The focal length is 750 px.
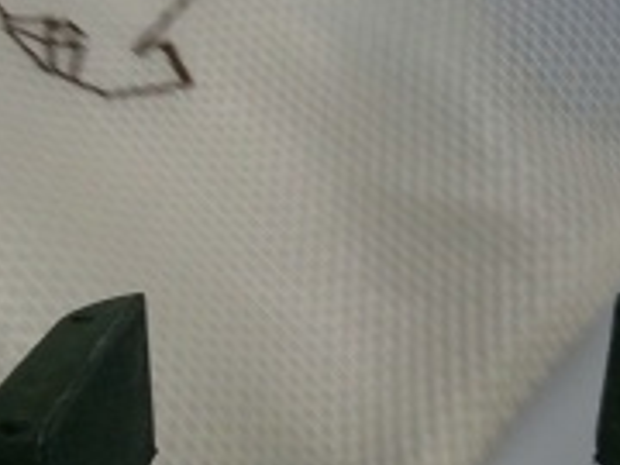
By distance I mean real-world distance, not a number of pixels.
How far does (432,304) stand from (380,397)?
0.088 ft

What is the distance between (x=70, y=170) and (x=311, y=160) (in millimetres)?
57

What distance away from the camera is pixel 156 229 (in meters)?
0.171

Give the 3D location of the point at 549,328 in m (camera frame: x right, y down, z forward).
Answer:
(0.057, 0.023, 0.176)

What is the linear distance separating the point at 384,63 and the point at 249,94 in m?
0.037

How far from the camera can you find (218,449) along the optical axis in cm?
14.9

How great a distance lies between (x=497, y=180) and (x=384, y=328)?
4.9 centimetres

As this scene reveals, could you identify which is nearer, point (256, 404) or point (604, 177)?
point (256, 404)

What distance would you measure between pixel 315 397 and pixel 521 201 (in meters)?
0.072

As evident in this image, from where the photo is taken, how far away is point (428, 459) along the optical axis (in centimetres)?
15.6

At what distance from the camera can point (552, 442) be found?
167 mm

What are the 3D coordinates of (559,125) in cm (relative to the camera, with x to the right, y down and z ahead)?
(6.4, -2.7, 19.4)

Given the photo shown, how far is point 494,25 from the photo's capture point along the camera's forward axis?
0.208m

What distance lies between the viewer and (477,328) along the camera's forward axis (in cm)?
17.2

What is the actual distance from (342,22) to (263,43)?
0.022m

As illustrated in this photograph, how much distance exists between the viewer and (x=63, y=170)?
175 millimetres

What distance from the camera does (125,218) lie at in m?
0.171

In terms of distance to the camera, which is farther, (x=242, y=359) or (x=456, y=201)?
(x=456, y=201)

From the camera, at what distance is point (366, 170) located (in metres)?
0.188

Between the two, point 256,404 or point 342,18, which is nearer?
point 256,404

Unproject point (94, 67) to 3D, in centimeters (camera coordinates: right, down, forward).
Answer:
(-5.4, -4.1, 19.3)
